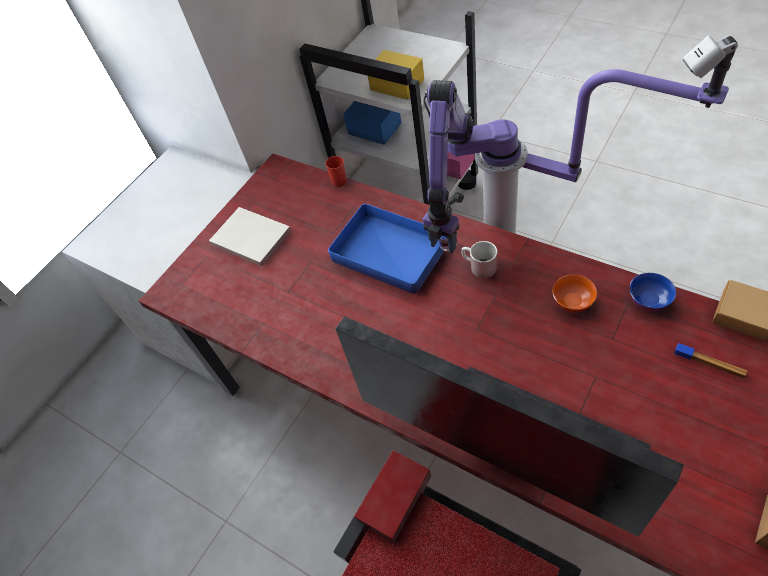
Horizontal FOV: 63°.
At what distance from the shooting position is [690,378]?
173.2cm

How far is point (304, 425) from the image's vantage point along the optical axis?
2.62 meters

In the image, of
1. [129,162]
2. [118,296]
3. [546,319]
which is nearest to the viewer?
[546,319]

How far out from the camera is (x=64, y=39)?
2.34 metres

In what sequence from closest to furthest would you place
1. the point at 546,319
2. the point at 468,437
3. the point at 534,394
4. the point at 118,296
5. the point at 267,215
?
the point at 468,437 < the point at 534,394 < the point at 546,319 < the point at 267,215 < the point at 118,296

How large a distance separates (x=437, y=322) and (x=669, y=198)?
5.701 ft

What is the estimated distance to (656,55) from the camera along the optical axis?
12.120 feet

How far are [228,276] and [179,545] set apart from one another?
1.08m

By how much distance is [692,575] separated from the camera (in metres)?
1.45

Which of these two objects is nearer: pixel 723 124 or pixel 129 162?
pixel 129 162

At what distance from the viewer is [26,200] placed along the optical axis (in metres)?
2.43

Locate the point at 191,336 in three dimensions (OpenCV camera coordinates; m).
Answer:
(-0.726, 0.183, 2.358)

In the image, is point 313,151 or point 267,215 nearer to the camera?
point 267,215

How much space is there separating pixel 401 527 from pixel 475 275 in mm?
808

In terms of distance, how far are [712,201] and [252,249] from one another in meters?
2.21

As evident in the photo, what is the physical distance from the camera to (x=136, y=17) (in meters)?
2.13

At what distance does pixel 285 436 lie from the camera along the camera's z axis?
2605 millimetres

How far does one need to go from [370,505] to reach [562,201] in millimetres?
2003

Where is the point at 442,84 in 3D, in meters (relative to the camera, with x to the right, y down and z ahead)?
(0.148, -0.517, 1.588)

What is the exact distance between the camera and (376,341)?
1403 mm

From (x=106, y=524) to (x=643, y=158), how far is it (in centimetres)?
302.1

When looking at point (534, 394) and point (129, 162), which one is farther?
point (129, 162)

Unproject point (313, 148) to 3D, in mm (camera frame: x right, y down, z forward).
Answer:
(-322, -637, 2857)
